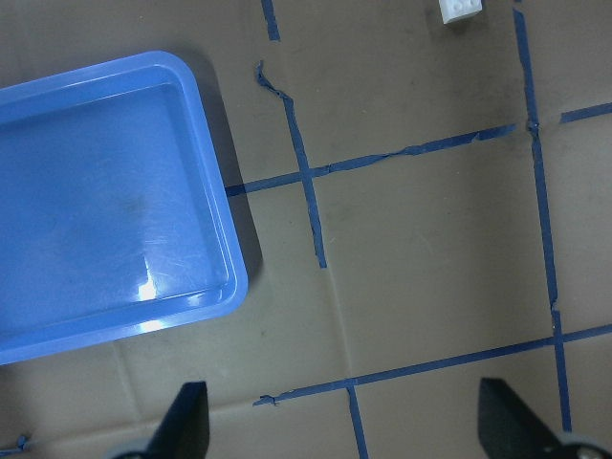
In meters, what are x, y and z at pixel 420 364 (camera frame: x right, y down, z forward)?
(0.126, 0.152, 0.501)

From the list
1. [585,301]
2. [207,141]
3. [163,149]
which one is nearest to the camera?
[207,141]

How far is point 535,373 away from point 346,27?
0.43 metres

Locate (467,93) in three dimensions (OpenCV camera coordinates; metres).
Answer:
(0.159, -0.137, 0.446)

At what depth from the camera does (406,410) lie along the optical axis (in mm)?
512

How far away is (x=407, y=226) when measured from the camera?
471 mm

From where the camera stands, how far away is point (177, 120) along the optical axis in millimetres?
451

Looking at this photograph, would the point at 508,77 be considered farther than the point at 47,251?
No

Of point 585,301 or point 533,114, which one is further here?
point 585,301

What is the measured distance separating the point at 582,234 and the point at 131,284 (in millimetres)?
488

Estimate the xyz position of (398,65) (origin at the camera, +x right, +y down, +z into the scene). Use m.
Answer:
(0.089, -0.163, 0.441)

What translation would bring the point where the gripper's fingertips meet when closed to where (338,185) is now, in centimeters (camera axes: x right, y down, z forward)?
(1.9, -10.3, 30.3)

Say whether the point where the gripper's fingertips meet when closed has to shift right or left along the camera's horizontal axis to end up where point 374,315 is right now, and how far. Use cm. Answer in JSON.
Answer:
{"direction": "right", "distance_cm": 6.1}

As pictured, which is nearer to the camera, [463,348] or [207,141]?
[207,141]

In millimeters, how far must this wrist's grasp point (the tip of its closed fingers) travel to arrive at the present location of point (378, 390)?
376

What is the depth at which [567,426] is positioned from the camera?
1.700 ft

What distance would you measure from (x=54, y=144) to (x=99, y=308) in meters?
0.18

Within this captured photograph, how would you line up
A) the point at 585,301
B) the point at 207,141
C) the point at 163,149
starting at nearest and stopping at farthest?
the point at 207,141 → the point at 163,149 → the point at 585,301

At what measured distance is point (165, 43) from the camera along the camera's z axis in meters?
0.44

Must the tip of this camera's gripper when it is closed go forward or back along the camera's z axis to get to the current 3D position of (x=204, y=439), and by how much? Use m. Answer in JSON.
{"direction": "back", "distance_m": 0.020}

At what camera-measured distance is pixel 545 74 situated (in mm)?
443

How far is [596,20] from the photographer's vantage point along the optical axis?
1.421ft

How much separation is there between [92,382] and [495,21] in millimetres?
577

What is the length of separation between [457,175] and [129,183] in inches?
13.40

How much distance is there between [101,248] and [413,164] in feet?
1.12

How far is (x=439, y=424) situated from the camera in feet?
1.69

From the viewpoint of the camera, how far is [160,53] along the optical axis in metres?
0.41
